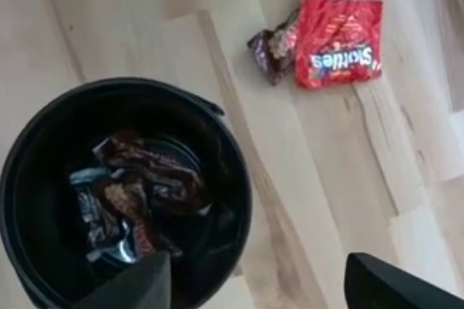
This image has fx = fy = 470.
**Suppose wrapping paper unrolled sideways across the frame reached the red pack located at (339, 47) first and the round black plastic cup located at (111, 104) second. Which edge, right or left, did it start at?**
right

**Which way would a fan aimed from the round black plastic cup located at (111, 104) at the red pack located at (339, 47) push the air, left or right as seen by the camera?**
right

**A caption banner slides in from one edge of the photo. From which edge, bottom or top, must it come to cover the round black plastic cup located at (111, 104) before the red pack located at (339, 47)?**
bottom

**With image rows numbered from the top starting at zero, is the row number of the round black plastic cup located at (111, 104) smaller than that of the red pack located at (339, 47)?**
no

